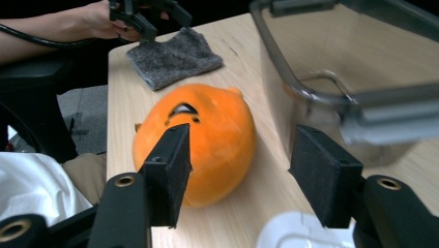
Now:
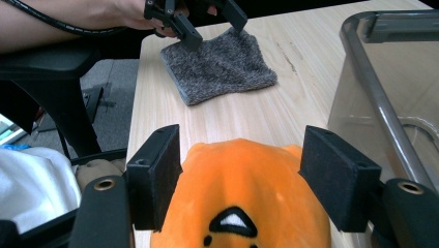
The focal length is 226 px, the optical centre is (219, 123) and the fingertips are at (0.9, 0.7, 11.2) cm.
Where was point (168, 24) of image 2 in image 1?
[129, 23]
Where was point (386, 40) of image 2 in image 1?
[284, 14]
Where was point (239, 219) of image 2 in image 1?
[186, 107]
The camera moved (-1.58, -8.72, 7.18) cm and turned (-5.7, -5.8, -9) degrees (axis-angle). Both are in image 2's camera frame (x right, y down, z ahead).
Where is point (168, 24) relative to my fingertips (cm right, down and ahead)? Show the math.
Match in image 1: (129, 23)
Lens distortion: small
Without the rotation = (129, 23) rotated by (5.7, 5.8, 9) degrees = (169, -13)
Shift in y = -13 - 24 = -37 px
Pixels from centre = -13 - 123 = -136 px
Depth = (focal length × move down - pixels from centre × move ahead) / shift = (226 × (-8.72) - (-136) × 7.18) / (-37) = (-1970.72 - (-976.48)) / (-37) = -994.24 / (-37) = 26.9 cm
Right of the camera ≈ -6.1 cm
Down from the camera ≈ -12.0 cm
Offset = (right, down, depth) - fingertips = (-6.1, -12.0, 26.9) - (0.9, 0.7, 11.2) = (-7.0, -12.7, 15.7) cm
Between the fingers? no
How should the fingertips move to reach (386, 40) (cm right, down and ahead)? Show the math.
Match in image 1: (284, 14)
Lens distortion: small
Without the rotation = (284, 14) rotated by (5.7, 5.8, 9) degrees = (334, -6)
Shift in x = 334 - 386 = -52 px
Pixels from centre = 334 - 219 = 115 px
Depth = (focal length × move right - pixels from centre × move ahead) / shift = (226 × (-1.58) - 115 × 7.18) / (-52) = (-357.08 - 825.7) / (-52) = -1182.78 / (-52) = 22.7 cm
Right of the camera ≈ 17.0 cm
Down from the camera ≈ -8.5 cm
Offset = (right, down, depth) - fingertips = (17.0, -8.5, 22.7) - (0.9, 0.7, 11.2) = (16.1, -9.2, 11.5) cm
Between the fingers? no
